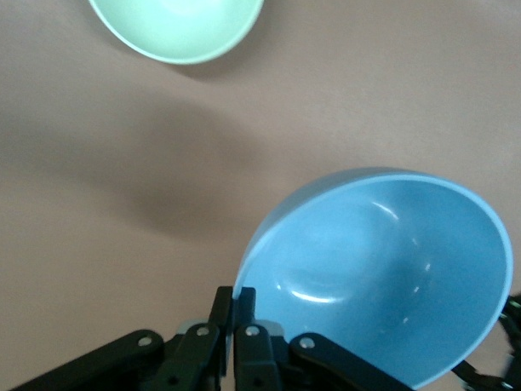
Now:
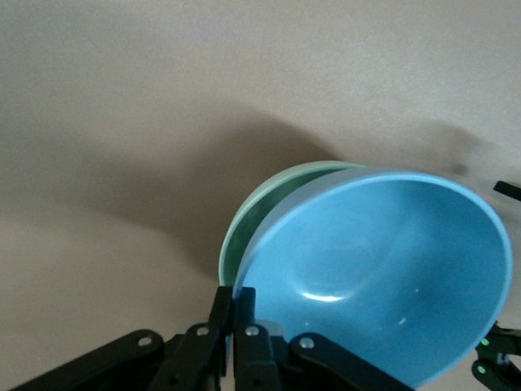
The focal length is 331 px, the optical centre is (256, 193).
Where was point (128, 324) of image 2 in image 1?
hidden
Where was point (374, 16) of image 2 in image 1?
hidden
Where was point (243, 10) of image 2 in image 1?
hidden
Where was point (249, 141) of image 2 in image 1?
hidden
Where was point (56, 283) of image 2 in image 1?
hidden
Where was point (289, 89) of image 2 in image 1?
hidden
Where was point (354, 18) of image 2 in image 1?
hidden
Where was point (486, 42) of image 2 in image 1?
hidden
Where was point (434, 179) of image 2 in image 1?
moved
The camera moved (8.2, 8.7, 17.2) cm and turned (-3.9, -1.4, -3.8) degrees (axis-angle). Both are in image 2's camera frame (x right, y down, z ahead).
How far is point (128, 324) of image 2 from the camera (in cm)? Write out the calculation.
Match in image 1: hidden, so can't triangulate
Depth by eye ~ 26.8 cm
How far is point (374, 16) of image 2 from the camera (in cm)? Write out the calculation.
Match in image 1: hidden, so can't triangulate
Depth by eye ~ 20.0 cm
